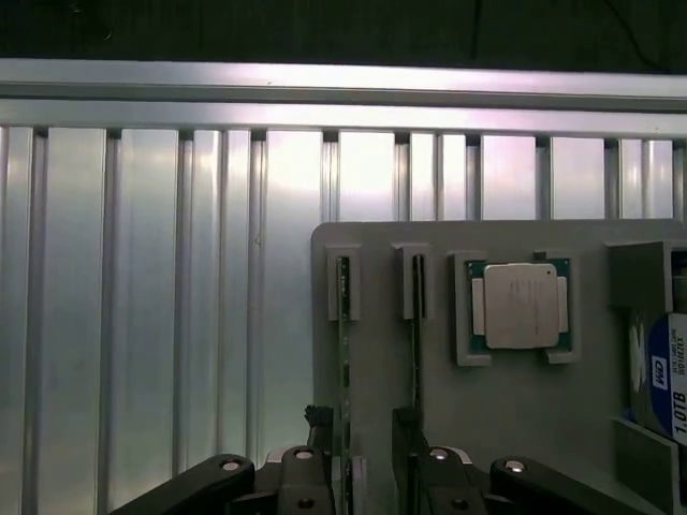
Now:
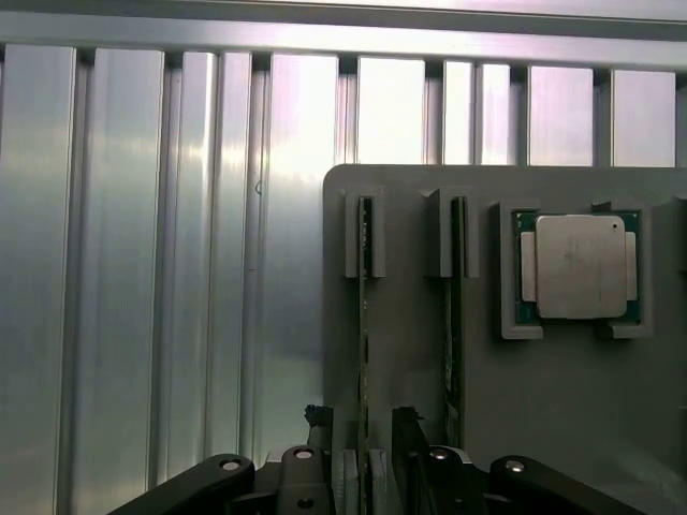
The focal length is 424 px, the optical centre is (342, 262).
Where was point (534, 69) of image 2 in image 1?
[485, 137]
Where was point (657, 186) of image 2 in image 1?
[588, 234]
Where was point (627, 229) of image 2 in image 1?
[559, 274]
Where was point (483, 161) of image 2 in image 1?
[444, 211]
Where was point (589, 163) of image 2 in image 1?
[533, 213]
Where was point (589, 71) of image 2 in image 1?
[532, 138]
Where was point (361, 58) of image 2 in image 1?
[341, 132]
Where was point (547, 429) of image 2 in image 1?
[499, 438]
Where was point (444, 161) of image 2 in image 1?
[412, 211]
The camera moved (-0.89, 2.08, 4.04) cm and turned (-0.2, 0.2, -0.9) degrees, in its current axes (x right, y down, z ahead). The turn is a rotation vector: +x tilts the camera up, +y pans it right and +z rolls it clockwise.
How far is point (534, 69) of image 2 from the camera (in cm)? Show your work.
In image 1: (485, 137)
Lens distortion: small
Corrected for the turn = (485, 137) rotated by (0.2, -0.2, 0.9) degrees = (485, 138)
Parallax in y = 138 − 69 = 69 px
Pixels from centre = 138 − 262 = -124 px
Depth = (focal length × move down − pixels from centre × move ahead) ÷ parallax = (424 × 2.08 − (-124) × 4.04) ÷ 69 = (881.92 − (-500.96)) ÷ 69 = 1382.88 ÷ 69 = 20.0 cm
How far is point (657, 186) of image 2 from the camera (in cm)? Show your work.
In image 1: (588, 234)
Lens distortion: small
Corrected for the turn = (588, 234) rotated by (0.2, -0.2, 0.9) degrees = (586, 236)
Parallax in x = 586 − 657 = -71 px
Pixels from centre = 586 − 342 = 244 px
Depth = (focal length × move right − pixels from centre × move ahead) ÷ parallax = (424 × (-0.89) − 244 × 4.04) ÷ (-71) = (-377.36 − 985.76) ÷ (-71) = -1363.12 ÷ (-71) = 19.2 cm
